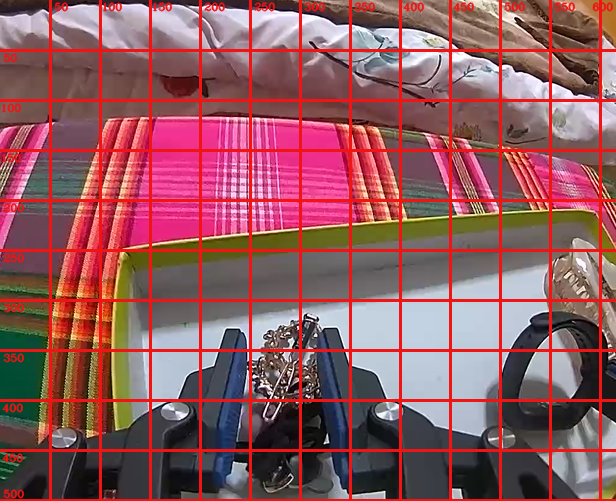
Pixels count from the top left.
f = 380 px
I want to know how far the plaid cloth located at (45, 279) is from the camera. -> Around 13.6 centimeters
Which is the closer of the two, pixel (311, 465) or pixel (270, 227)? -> Pixel (311, 465)
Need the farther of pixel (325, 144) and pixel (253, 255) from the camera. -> Pixel (325, 144)
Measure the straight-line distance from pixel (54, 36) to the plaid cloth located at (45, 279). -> Around 39.2 centimeters
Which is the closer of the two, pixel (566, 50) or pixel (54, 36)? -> Pixel (54, 36)
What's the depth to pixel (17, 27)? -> Around 30.2 centimeters
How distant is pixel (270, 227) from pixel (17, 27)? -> Around 45.8 centimeters
